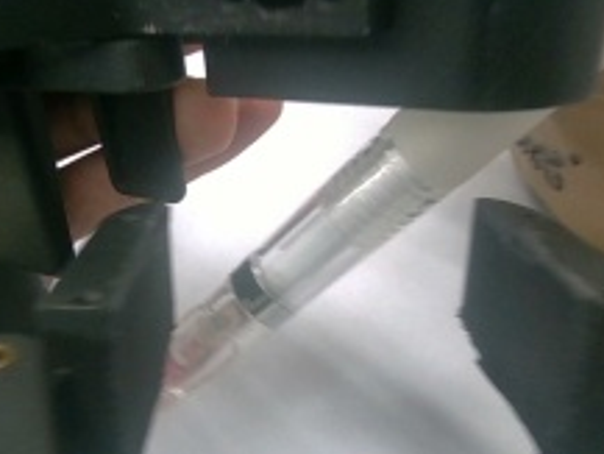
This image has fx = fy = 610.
Of the point at x=265, y=402 and the point at x=134, y=176, the lower depth value goes to the point at x=134, y=176.
Going straight from the point at x=96, y=382 to the point at x=134, y=140 covers 4cm.
Of the point at x=382, y=399 and the point at x=96, y=382, the shallower in depth is the point at x=96, y=382.
By my estimate, the point at x=399, y=377 is 16cm from the camera.
In this image, the depth of the point at x=134, y=140 is roughly 10cm.
In camera coordinates, the point at x=424, y=227 has a depth of 19cm.
The actual distance between the point at x=134, y=176 and the point at x=399, y=377 is close to 9cm.
The point at x=382, y=399 lies at a distance from the point at x=265, y=402 of about 4cm.
